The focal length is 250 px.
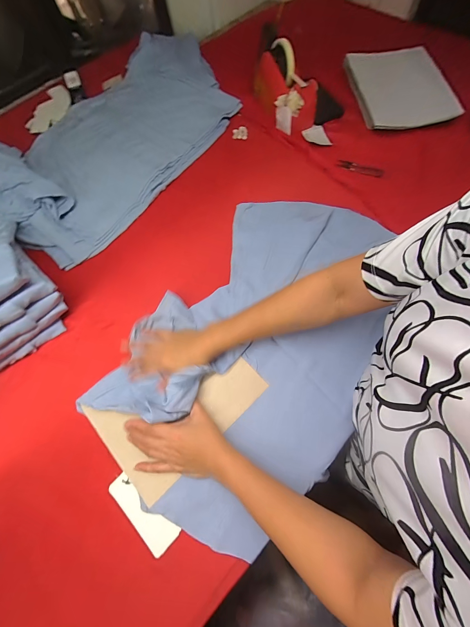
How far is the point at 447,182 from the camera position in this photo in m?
0.611

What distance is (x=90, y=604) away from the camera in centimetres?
33.9

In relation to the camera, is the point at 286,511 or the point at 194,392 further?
the point at 194,392

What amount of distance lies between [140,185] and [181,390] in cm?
47.2

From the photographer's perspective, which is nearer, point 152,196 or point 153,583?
point 153,583

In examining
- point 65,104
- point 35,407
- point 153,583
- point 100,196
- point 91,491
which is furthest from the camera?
point 65,104

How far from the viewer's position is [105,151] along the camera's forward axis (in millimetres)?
622

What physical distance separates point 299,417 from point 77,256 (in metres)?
0.541

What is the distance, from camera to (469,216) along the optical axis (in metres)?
0.216

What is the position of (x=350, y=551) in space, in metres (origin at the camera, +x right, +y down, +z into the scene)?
(0.120, 0.247, 0.262)

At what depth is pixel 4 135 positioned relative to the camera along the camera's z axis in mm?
646

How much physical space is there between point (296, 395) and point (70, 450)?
0.382 metres

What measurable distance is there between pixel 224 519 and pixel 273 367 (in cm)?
23.0

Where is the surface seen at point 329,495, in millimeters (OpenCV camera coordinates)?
(173, 334, 466)

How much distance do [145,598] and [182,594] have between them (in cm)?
4.9

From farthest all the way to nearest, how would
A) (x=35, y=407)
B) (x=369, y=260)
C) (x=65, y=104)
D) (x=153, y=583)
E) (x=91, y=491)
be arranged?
(x=65, y=104) → (x=35, y=407) → (x=91, y=491) → (x=153, y=583) → (x=369, y=260)

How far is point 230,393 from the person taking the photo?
426 millimetres

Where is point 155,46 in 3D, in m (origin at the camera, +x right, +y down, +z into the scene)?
(-0.235, -0.786, 0.745)

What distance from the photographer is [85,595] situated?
0.342m

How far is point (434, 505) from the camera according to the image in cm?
17.5

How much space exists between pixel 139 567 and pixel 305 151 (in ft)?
2.720

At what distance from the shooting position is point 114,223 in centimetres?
56.5

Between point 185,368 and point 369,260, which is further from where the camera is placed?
point 185,368
